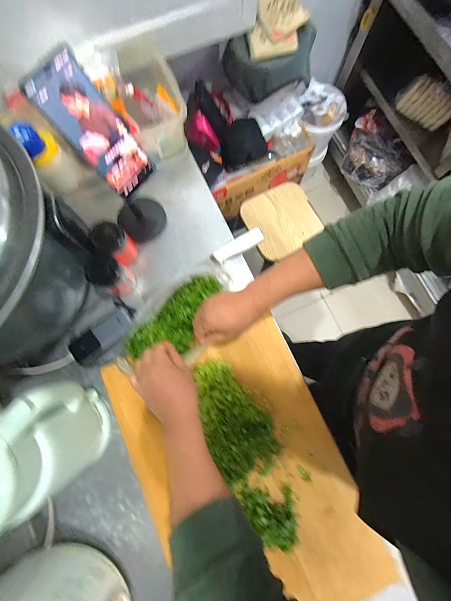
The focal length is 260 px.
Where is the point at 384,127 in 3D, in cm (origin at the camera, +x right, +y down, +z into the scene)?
(71.6, -78.1, 117.9)

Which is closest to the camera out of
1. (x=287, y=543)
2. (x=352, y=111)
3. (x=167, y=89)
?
(x=287, y=543)

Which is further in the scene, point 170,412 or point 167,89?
point 167,89

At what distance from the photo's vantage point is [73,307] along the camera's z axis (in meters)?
0.546

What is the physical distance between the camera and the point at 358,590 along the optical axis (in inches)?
17.75

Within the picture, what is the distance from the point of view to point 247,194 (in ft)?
3.424

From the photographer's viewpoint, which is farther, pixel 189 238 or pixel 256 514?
pixel 189 238

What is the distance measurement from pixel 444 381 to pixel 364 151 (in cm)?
135.2

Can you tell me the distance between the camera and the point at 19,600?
13.87 inches

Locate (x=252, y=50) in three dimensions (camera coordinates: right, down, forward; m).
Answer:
(0.080, -0.736, 0.770)

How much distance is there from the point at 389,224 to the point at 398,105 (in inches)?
42.65

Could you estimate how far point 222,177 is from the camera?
0.964 metres

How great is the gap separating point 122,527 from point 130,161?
2.105 feet

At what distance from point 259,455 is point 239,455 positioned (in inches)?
1.64

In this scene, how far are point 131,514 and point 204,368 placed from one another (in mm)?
304

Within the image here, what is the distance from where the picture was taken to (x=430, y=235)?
11.03 inches

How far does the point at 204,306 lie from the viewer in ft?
1.537

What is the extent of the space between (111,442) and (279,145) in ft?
3.602

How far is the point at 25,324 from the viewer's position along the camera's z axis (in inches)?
18.45

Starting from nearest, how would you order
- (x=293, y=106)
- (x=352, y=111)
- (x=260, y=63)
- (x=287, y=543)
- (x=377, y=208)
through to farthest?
(x=377, y=208) → (x=287, y=543) → (x=260, y=63) → (x=293, y=106) → (x=352, y=111)

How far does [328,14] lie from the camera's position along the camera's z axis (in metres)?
1.014

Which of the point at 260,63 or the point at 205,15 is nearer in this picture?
the point at 205,15

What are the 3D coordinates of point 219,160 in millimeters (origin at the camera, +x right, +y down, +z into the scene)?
(-24, -534, 995)
